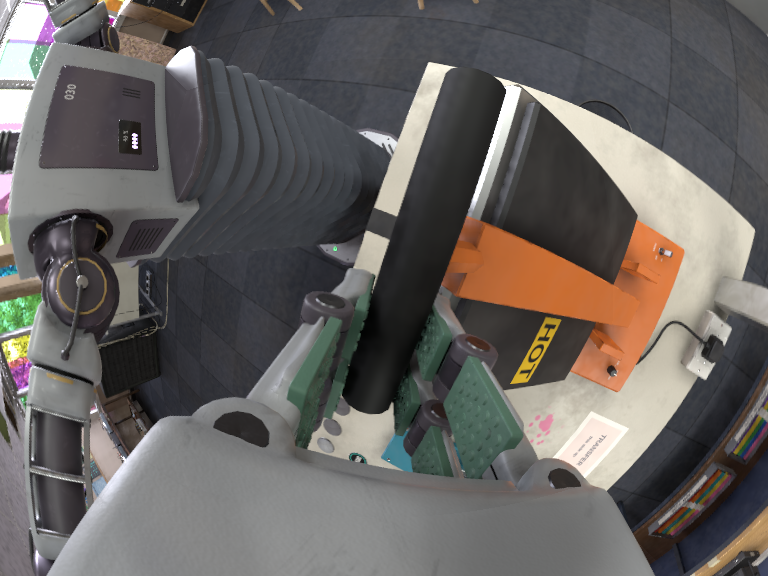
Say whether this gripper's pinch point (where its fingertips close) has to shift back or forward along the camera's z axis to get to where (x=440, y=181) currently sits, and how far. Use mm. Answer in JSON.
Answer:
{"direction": "back", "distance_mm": 39}

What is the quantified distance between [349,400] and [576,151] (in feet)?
0.71

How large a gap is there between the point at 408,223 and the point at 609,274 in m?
0.28

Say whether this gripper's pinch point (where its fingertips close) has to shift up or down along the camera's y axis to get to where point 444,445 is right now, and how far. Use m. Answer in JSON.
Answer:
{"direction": "down", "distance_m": 0.026}

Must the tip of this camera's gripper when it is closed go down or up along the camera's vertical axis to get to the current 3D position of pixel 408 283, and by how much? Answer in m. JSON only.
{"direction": "up", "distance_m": 0.027}

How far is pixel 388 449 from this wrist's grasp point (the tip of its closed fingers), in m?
0.62

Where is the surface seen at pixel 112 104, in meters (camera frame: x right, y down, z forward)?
(-0.405, -0.274, 0.235)

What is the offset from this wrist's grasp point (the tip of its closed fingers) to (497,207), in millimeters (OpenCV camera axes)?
(70, -74, 38)

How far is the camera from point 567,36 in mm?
848

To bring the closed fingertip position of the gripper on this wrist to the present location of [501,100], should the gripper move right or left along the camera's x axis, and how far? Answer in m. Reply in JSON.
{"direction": "right", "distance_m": 0.042}

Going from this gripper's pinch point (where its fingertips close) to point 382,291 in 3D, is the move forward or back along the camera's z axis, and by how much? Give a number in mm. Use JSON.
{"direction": "back", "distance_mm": 23}

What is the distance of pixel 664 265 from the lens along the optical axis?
29.8 centimetres

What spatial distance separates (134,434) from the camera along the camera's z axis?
3319mm

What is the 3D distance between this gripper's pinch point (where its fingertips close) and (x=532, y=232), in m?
0.13

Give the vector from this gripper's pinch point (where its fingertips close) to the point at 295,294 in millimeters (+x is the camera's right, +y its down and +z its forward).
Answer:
(-531, 14, 1574)

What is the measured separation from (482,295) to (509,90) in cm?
13.4

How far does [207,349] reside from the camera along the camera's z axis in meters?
2.25

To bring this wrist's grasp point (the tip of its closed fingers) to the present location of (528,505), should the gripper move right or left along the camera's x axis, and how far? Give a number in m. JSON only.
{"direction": "right", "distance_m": 0.022}

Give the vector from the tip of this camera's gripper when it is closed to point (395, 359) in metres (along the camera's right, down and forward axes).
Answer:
(0.005, 0.002, -0.018)

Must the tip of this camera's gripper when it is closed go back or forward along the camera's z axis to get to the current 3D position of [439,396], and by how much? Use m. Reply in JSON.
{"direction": "back", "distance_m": 0.035}
